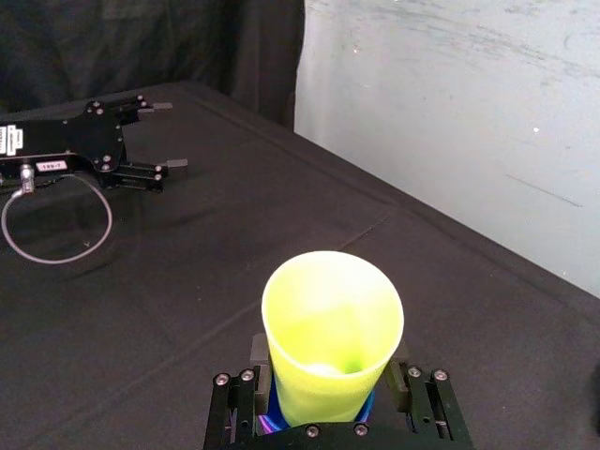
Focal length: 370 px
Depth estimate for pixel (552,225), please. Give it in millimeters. roughly 619 millimetres
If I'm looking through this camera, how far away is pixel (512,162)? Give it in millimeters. roughly 629 millimetres
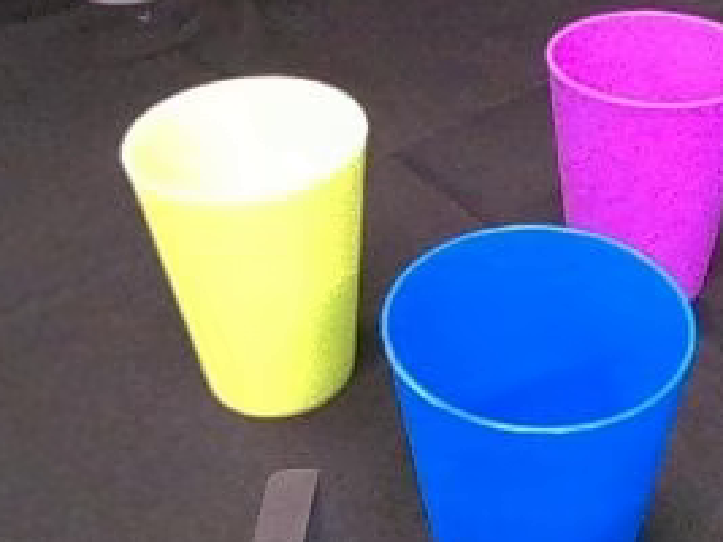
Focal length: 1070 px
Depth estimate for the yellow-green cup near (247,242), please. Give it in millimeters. roughly 266 millimetres
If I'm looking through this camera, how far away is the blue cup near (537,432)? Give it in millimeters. roughly 190 millimetres
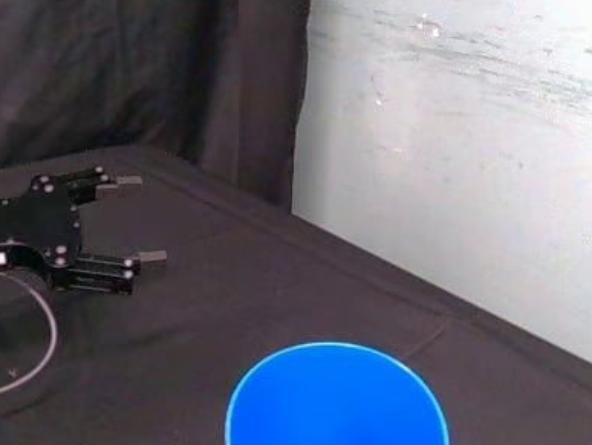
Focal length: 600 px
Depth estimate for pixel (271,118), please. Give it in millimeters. roughly 908 millimetres
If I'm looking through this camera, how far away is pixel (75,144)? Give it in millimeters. roughly 844 millimetres
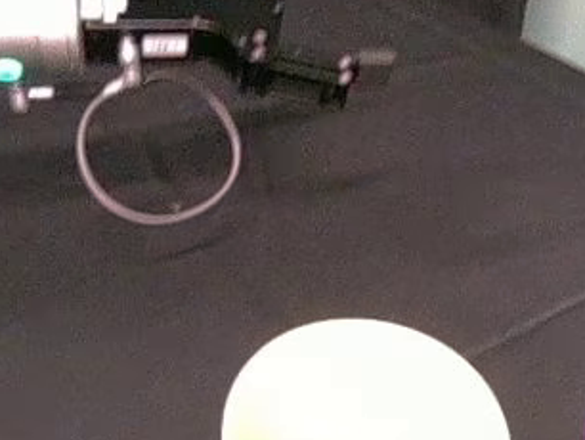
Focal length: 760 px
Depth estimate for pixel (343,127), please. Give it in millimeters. roughly 527 millimetres
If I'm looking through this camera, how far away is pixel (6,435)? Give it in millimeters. roughly 312 millimetres
